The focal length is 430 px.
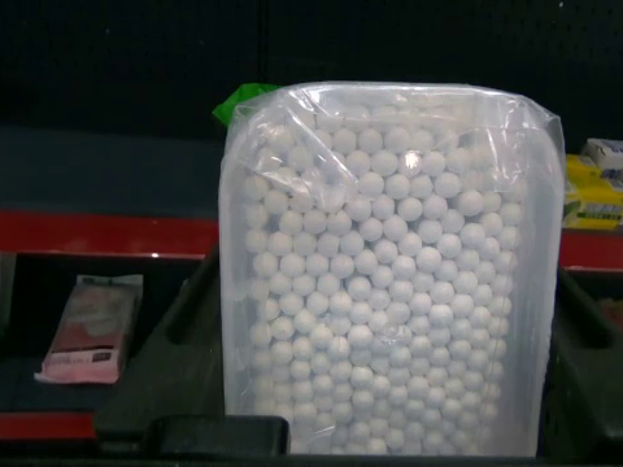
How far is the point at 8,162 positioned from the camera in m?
0.45

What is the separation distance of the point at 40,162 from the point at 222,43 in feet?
0.95

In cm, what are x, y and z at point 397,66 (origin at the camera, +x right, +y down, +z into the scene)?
(12.9, -24.9, 62.3)

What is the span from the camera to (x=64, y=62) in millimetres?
609

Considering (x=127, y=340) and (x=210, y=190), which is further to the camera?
(x=127, y=340)

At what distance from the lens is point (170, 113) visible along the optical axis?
0.65 m

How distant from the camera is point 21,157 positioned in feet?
1.51

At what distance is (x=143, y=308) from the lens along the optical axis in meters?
0.82

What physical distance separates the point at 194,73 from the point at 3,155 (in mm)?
267

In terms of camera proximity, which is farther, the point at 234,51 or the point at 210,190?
the point at 234,51

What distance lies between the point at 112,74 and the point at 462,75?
1.689ft

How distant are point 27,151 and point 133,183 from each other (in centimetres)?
13.2

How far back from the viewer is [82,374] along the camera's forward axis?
0.70m

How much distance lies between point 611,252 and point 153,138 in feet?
1.75

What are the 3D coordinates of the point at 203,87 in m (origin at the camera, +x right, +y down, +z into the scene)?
(-0.158, -0.214, 0.630)

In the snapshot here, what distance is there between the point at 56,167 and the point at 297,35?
1.161 feet

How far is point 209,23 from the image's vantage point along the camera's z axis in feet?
1.92

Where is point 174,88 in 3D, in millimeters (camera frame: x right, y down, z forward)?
(-200, -212, 630)

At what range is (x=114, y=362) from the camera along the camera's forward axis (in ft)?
2.31

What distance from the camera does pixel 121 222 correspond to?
16.00 inches
